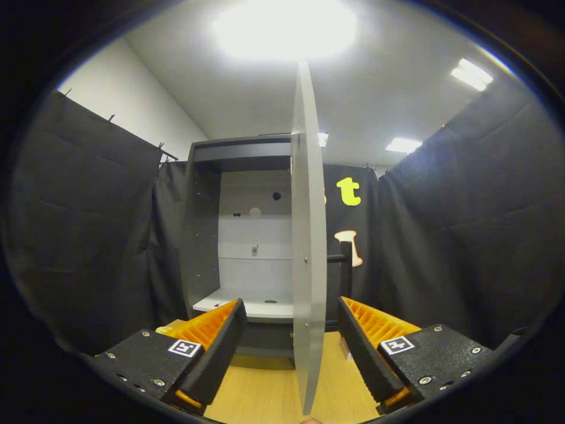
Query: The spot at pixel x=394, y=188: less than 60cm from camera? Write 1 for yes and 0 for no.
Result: 0
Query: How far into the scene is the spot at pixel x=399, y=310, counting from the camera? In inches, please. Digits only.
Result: 34.1
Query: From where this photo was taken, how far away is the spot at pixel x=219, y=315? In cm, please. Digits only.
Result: 11.2
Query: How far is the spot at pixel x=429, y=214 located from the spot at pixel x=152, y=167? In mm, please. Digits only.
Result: 1861
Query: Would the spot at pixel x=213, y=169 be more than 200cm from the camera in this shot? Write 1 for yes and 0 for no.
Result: 0
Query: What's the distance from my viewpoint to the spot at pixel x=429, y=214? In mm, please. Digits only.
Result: 826
